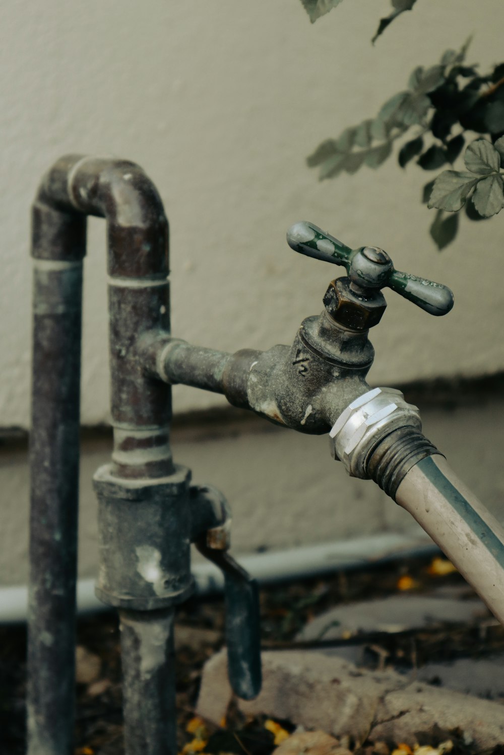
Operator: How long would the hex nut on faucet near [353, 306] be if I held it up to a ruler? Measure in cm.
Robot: 2.7 cm
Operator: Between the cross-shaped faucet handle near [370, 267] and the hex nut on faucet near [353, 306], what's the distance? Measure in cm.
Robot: 2.3 cm
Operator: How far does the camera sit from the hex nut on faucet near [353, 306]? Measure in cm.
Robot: 57.1 cm
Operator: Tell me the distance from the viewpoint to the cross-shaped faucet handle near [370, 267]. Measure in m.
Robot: 0.556 m
